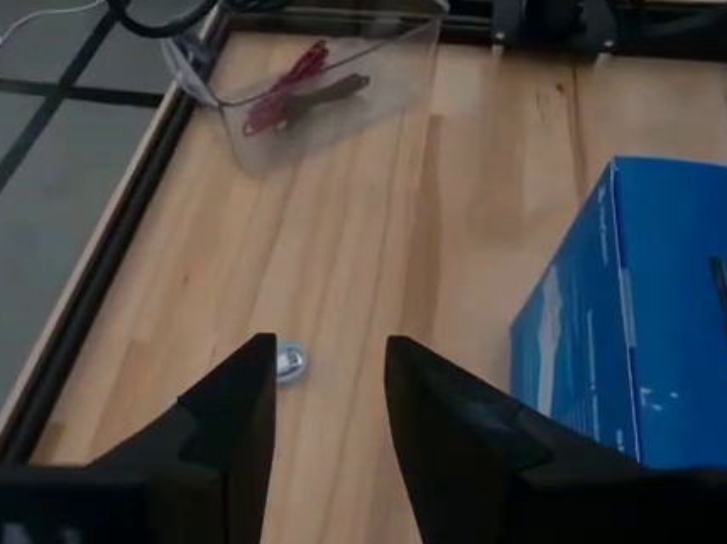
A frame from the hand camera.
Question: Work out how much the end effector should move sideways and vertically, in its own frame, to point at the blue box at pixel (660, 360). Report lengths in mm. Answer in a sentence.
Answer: The gripper should go 135 millimetres to the right and 51 millimetres down.

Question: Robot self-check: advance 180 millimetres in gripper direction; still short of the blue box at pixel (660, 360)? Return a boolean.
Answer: False

